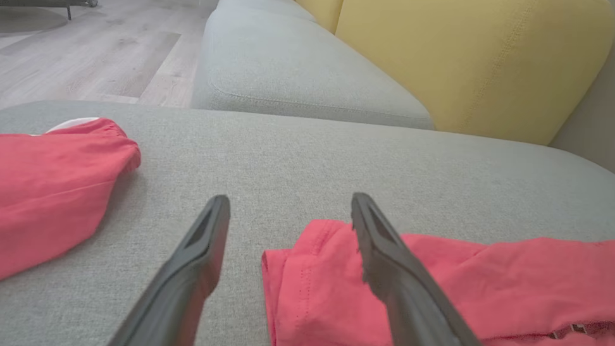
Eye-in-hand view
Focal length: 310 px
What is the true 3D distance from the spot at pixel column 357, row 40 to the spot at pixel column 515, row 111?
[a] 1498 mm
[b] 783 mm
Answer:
b
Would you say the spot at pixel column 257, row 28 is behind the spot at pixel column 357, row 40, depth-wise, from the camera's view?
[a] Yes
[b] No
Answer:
b
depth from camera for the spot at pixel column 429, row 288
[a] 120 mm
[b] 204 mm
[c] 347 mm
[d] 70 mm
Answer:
d
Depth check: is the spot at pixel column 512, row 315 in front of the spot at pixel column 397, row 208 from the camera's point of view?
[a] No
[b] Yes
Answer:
b
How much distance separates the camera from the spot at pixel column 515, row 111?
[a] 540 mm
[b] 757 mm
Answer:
b
